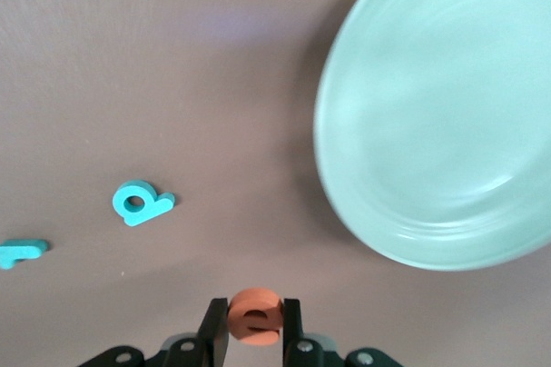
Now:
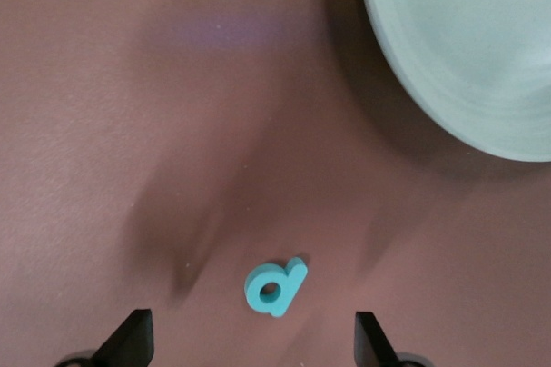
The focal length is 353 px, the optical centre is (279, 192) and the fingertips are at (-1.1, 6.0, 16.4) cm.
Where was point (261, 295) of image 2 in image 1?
[126, 201]
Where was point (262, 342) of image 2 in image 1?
[104, 236]
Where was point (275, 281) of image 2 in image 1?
[144, 198]
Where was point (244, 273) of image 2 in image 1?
[126, 178]
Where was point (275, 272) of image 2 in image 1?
[148, 193]
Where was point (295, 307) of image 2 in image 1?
[146, 227]
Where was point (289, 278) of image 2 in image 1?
[154, 203]
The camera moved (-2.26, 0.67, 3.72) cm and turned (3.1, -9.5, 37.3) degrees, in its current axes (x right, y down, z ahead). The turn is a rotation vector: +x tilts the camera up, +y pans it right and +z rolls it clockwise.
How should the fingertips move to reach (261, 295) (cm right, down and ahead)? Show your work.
Match in image 1: (126, 201)
Lens distortion: small
Without the rotation = (126, 201) rotated by (-3.1, 9.5, -37.3) degrees = (227, 287)
Parallax in x = 227 - 261 = -34 px
Pixels from centre = 227 - 279 = -52 px
Depth = (focal length · move right - pixels from centre · move ahead) / parallax = (353 · (-2.26) - (-52) · 3.72) / (-34) = (-797.78 - (-193.44)) / (-34) = -604.34 / (-34) = 17.8 cm
Right of the camera = (x - centre x) · depth / focal length = (261 - 279) · 17.8 / 353 = -0.9 cm
Down from the camera = (y - centre y) · depth / focal length = (295 - 192) · 17.8 / 353 = 5.2 cm
Offset = (right, down, depth) - fingertips = (-0.9, 5.2, 17.8) - (-1.1, 6.0, 16.4) = (0.2, -0.8, 1.4) cm
Between the fingers? maybe
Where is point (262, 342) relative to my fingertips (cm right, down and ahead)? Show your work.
Match in image 1: (104, 236)
Lens distortion: small
Without the rotation = (104, 236) rotated by (-3.1, 9.5, -37.3) degrees = (230, 327)
Parallax in x = 230 - 262 = -32 px
Pixels from centre = 230 - 279 = -49 px
Depth = (focal length · move right - pixels from centre · move ahead) / parallax = (353 · (-2.26) - (-49) · 3.72) / (-32) = (-797.78 - (-182.28)) / (-32) = -615.5 / (-32) = 19.2 cm
Right of the camera = (x - centre x) · depth / focal length = (262 - 279) · 19.2 / 353 = -0.9 cm
Down from the camera = (y - centre y) · depth / focal length = (342 - 192) · 19.2 / 353 = 8.2 cm
Offset = (right, down, depth) - fingertips = (-0.9, 8.2, 19.2) - (-1.1, 6.0, 16.4) = (0.2, 2.2, 2.8) cm
Between the fingers? no
